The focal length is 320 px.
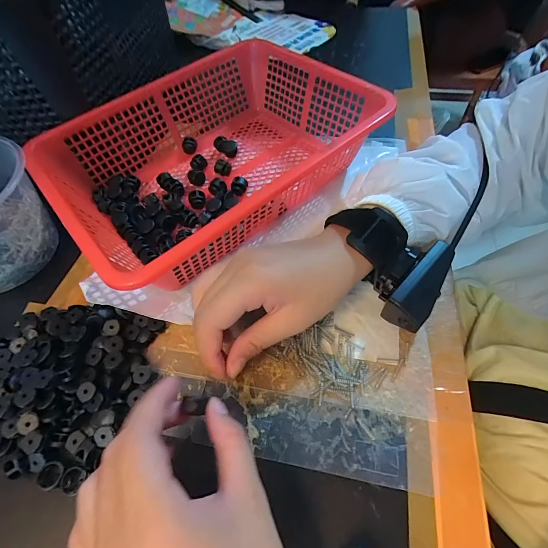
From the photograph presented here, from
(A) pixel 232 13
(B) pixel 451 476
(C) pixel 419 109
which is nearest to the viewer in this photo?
(B) pixel 451 476

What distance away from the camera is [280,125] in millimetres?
403

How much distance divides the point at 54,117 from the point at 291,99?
0.257 meters

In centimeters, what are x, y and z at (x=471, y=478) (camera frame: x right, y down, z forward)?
(12.3, 12.7, 19.6)

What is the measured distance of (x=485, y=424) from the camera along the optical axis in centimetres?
30.1

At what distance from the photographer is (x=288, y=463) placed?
209mm

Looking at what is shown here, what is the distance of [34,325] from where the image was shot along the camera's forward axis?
26.4 centimetres

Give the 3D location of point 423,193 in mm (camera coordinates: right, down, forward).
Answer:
(116, -62, 244)

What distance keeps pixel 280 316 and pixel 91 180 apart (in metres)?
0.276

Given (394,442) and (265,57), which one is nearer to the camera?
(394,442)

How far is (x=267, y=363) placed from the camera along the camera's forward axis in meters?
0.244

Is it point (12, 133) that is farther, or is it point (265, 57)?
point (265, 57)

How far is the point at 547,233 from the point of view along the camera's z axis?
0.888 ft

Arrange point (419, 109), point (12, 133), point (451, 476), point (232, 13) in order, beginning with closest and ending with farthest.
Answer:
point (451, 476) → point (12, 133) → point (419, 109) → point (232, 13)

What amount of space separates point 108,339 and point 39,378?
0.161 feet

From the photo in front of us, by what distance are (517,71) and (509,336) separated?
41.31 inches

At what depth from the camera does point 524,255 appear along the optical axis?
11.67 inches

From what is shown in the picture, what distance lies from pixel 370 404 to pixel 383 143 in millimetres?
300

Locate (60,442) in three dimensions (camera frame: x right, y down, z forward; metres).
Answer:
(-0.145, 0.114, 0.214)

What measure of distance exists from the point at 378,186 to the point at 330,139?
13.5 centimetres

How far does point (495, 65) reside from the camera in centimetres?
102.8

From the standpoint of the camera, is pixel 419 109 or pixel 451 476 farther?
pixel 419 109

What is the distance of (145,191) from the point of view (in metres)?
0.357
